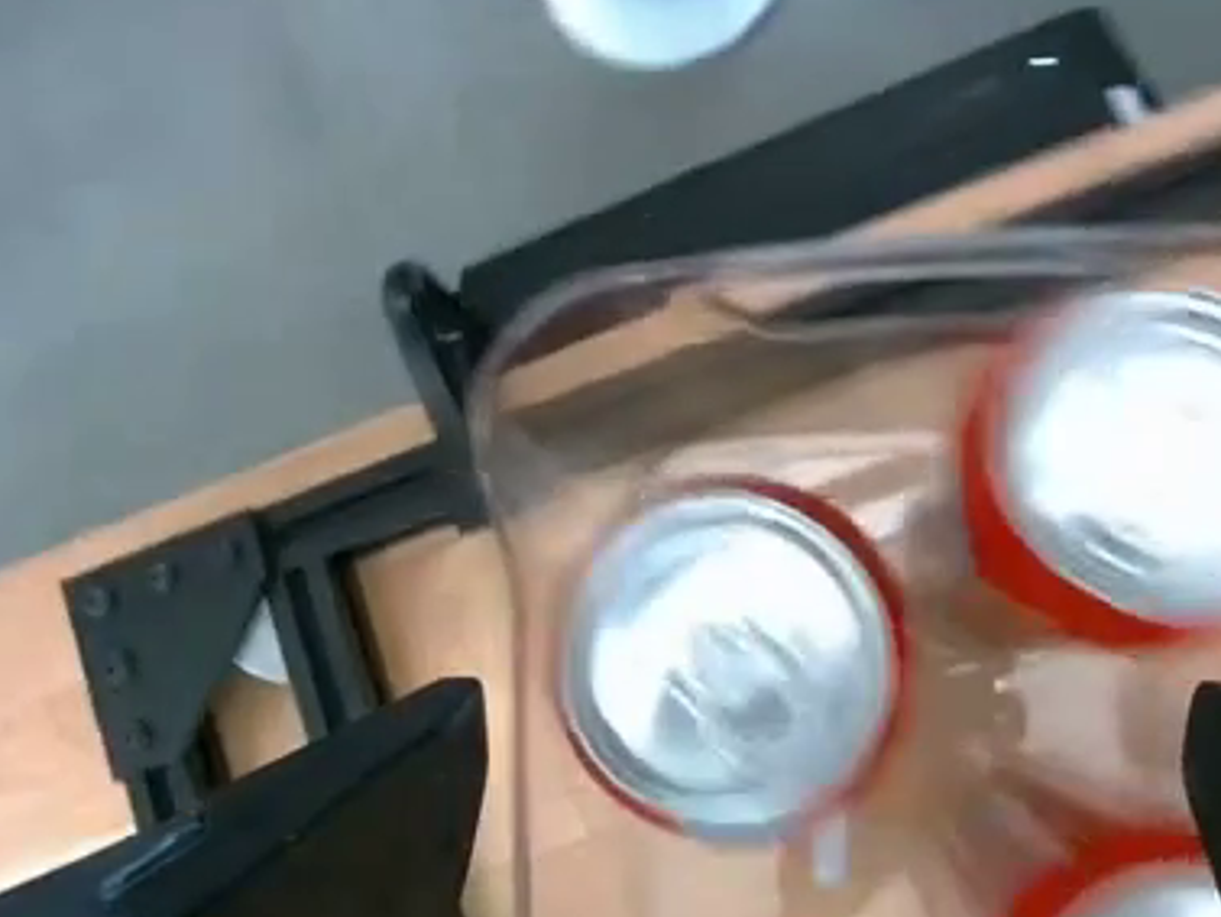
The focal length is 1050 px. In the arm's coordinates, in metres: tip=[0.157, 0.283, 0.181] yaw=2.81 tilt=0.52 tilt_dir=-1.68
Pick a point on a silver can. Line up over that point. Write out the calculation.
Silver can: pixel (736, 630)
Where the gripper would land: (822, 726)
Error right in the picture ≈ -0.016 m
Error up in the picture ≈ 0.018 m
Picture right, in the arm's axes = (cos(yaw), sin(yaw)) = (cos(2.81), sin(2.81)) = (-0.946, 0.326)
Picture up, in the arm's axes = (-sin(yaw), cos(yaw)) = (-0.326, -0.946)
Move = error right × picture right + error up × picture up = -0.016 × (-0.946, 0.326) + 0.018 × (-0.326, -0.946) = (0.009, -0.022) m
Goal = tip + move = (0.157, 0.283) + (0.009, -0.022) = (0.166, 0.261) m
Distance to move = √(0.009² + (-0.022)²) = 0.024 m
Lined up before the move (within 0.02 m)? 0.024 ≥ 0.02, so no
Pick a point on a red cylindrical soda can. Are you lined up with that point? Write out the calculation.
Red cylindrical soda can: pixel (1154, 445)
Where the gripper would land: (822, 726)
Error right in the picture ≈ 0.056 m
Error up in the picture ≈ 0.046 m
Picture right, in the arm's axes = (cos(yaw), sin(yaw)) = (cos(2.81), sin(2.81)) = (-0.946, 0.326)
Picture up, in the arm's axes = (-sin(yaw), cos(yaw)) = (-0.326, -0.946)
Move = error right × picture right + error up × picture up = 0.056 × (-0.946, 0.326) + 0.046 × (-0.326, -0.946) = (-0.068, -0.025) m
Goal = tip + move = (0.157, 0.283) + (-0.068, -0.025) = (0.089, 0.258) m
Distance to move = √((-0.068)² + (-0.025)²) = 0.072 m
Lined up (within 0.02 m)? 0.072 ≥ 0.02, so no
